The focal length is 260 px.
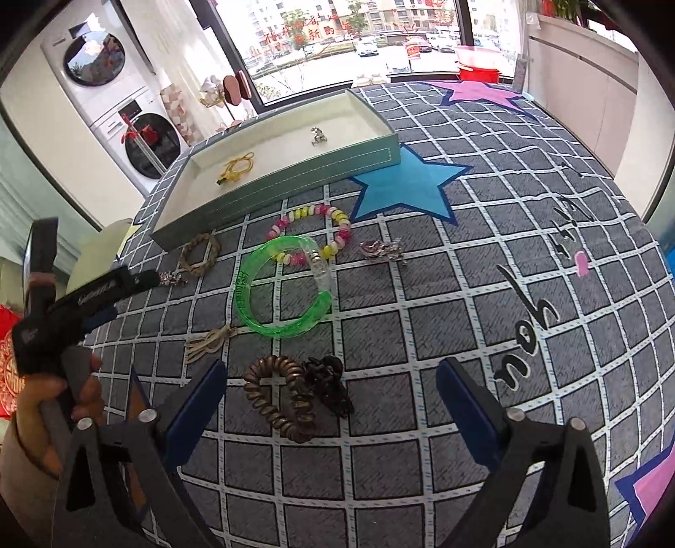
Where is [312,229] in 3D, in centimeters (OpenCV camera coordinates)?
(-1.6, -5.0, 21.8)

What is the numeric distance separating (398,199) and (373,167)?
53mm

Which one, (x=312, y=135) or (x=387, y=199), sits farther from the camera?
(x=312, y=135)

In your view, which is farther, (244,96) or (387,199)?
(244,96)

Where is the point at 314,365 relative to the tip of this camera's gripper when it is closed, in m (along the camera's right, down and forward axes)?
(-0.010, 0.006, 0.008)

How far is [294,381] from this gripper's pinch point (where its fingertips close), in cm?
3.2

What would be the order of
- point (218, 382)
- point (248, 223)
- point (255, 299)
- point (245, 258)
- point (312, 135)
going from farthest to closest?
point (312, 135)
point (248, 223)
point (245, 258)
point (255, 299)
point (218, 382)

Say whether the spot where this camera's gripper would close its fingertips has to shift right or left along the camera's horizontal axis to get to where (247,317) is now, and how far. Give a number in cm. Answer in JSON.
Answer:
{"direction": "left", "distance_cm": 6.1}

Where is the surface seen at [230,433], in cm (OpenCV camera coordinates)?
(-6.7, 9.7, 14.5)

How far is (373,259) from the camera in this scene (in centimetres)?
18.5

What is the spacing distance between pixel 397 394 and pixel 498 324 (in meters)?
0.08

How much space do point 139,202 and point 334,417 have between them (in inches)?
51.35

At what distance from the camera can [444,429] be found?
4.57 inches

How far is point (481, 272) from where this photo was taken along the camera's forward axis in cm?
15.7

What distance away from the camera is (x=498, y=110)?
0.859ft

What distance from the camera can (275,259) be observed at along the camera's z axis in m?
0.21

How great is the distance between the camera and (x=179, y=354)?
190mm

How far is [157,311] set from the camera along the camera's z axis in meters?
0.23

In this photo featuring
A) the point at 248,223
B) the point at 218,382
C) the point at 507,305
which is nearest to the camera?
the point at 218,382

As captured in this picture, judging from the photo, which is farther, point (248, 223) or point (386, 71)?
point (386, 71)

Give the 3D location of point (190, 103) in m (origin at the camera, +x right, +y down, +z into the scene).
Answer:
(-1.035, -1.366, 1.351)

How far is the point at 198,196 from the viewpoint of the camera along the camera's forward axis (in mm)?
319

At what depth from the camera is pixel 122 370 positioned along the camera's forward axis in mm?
201

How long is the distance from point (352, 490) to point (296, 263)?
16.4cm

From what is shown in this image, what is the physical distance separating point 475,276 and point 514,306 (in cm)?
3.5

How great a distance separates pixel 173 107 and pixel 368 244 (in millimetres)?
2014

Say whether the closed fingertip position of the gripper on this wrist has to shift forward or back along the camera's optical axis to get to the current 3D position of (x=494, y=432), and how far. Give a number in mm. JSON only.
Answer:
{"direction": "back", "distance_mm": 72}
